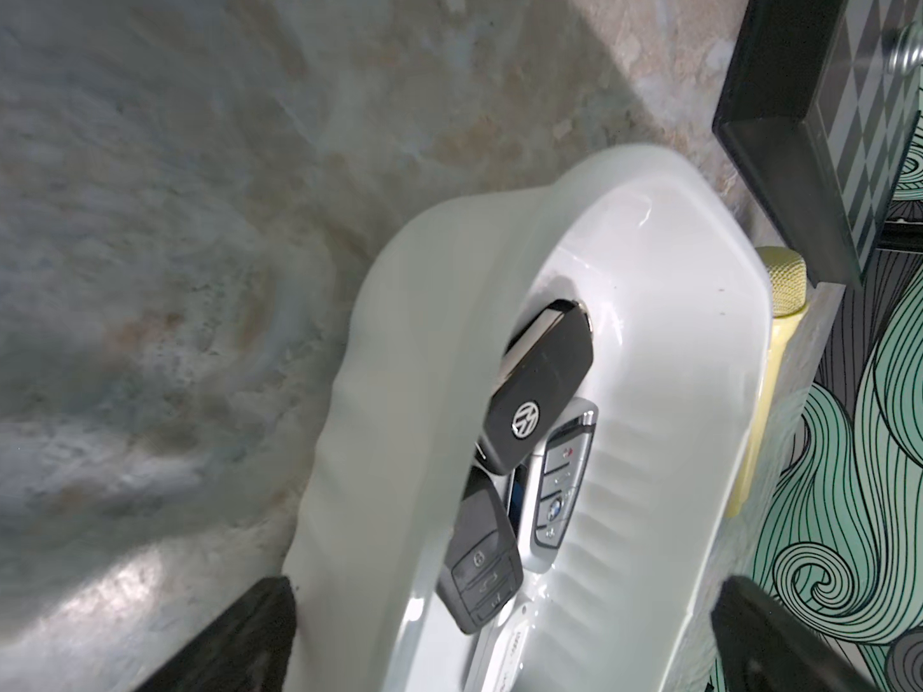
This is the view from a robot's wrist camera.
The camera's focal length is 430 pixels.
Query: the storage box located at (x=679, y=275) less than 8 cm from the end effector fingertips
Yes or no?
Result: no
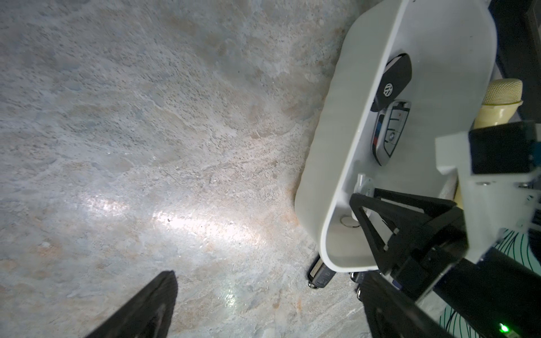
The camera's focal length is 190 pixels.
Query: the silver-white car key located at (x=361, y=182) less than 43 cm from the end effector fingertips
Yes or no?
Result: yes
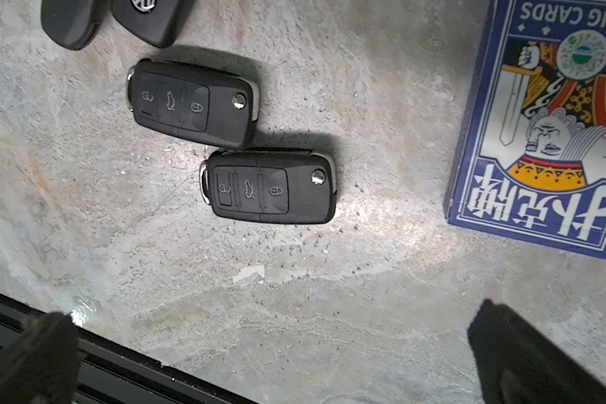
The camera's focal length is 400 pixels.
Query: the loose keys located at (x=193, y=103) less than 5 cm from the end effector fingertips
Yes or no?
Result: no
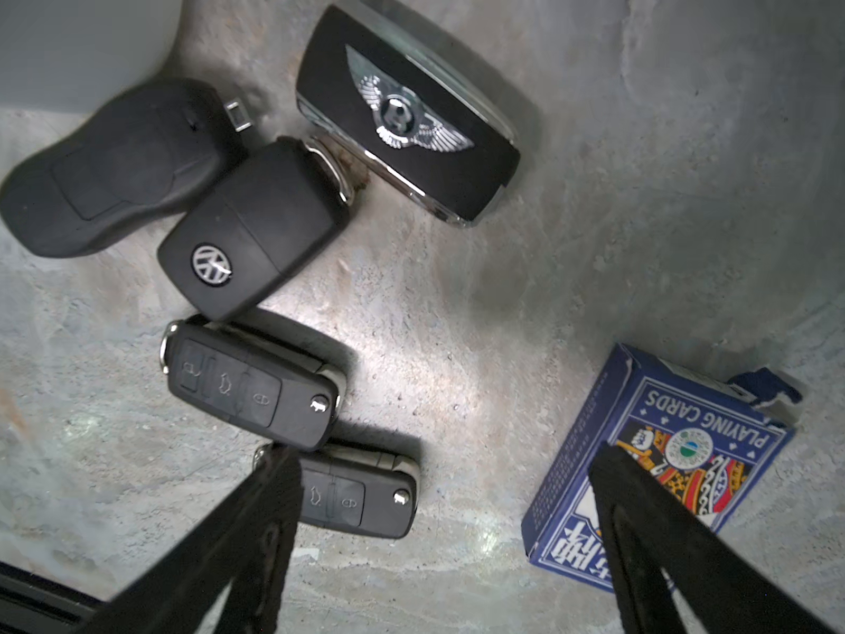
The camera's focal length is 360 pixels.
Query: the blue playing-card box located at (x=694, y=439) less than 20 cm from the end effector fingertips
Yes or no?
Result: yes
